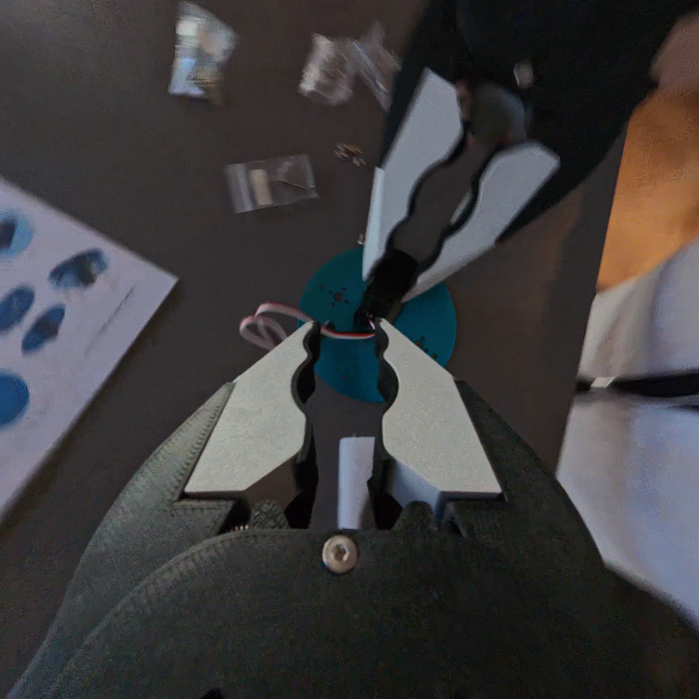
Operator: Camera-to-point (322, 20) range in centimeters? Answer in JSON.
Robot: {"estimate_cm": 25.6}
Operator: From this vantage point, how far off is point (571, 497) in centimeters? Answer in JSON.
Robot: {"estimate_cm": 28.2}
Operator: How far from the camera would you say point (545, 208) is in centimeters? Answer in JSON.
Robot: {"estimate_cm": 13.9}
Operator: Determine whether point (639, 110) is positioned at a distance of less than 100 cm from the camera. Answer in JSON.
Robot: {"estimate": false}
